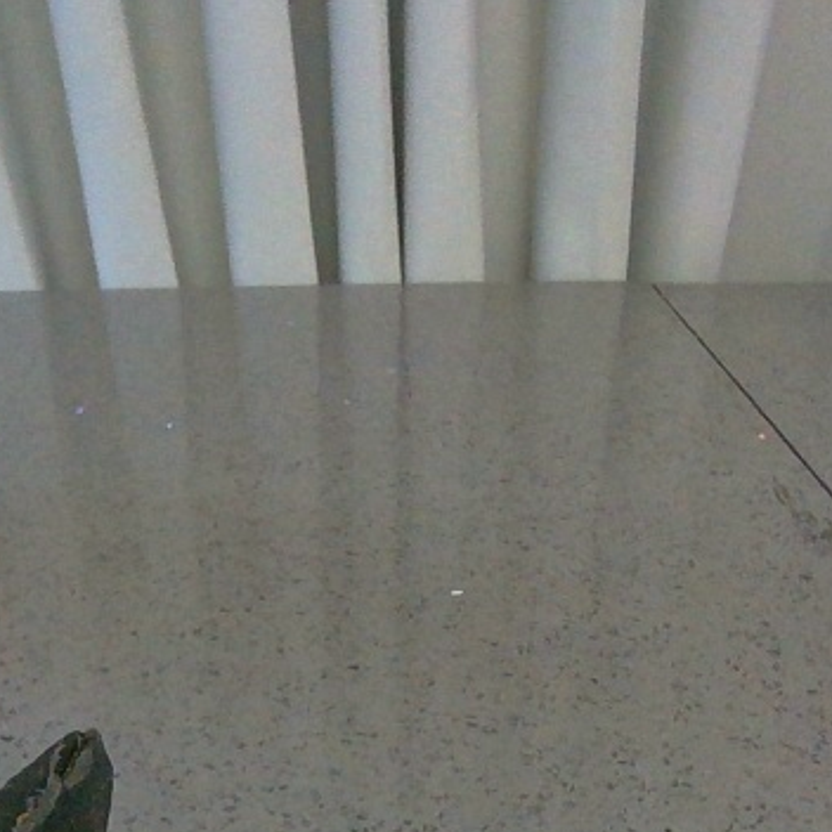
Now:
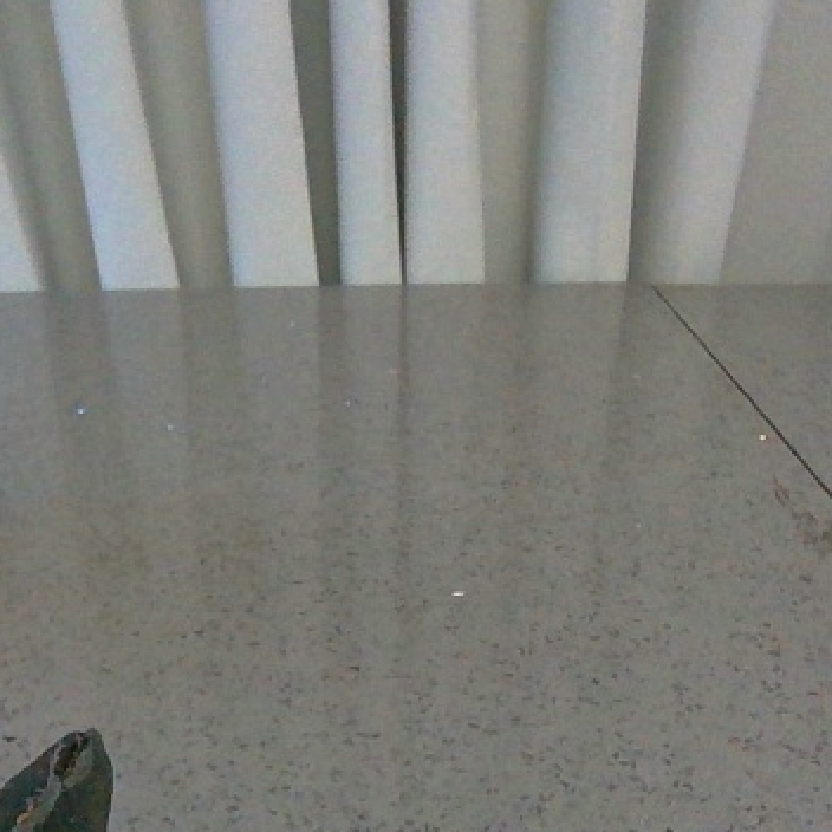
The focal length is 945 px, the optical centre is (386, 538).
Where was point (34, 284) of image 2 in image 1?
[32, 283]
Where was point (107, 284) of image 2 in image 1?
[106, 283]
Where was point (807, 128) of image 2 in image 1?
[806, 127]
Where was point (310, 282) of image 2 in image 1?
[309, 280]
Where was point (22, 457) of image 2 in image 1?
[20, 456]
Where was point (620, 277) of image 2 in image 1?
[620, 276]
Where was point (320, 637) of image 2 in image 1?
[318, 636]
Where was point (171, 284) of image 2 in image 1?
[170, 283]
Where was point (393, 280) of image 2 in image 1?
[392, 278]
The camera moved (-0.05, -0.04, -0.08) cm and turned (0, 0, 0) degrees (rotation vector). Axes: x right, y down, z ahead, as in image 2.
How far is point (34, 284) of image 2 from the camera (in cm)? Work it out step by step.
In image 1: (32, 283)
Lens distortion: small
Corrected for the turn = (32, 283) rotated by (0, 0, 0) degrees = (32, 283)
Parallax in x = 32 − 34 = -2 px, too small to triangulate
Depth ≈ 71.5 cm
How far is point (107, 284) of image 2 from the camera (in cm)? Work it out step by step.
In image 1: (106, 283)
Lens distortion: small
Corrected for the turn = (106, 283) rotated by (0, 0, 0) degrees = (106, 283)
Parallax in x = 106 − 107 = -1 px, too small to triangulate
Depth ≈ 71.5 cm
